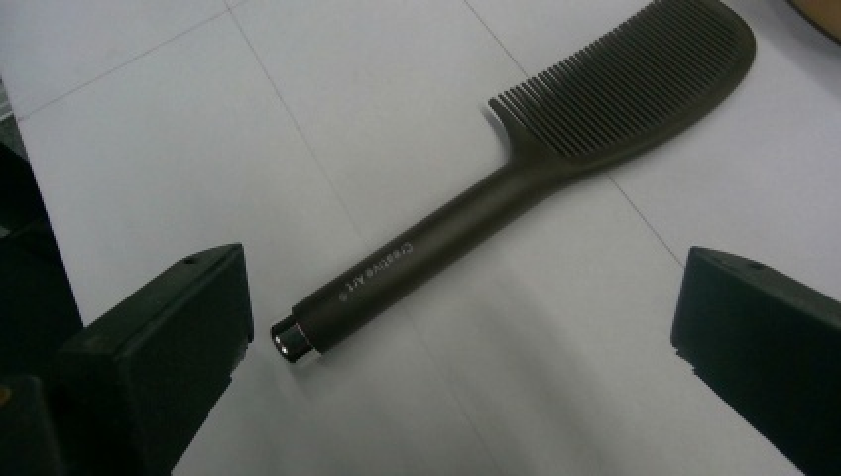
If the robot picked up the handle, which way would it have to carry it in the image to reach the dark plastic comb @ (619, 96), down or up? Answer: Up
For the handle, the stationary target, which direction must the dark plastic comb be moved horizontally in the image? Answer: Left
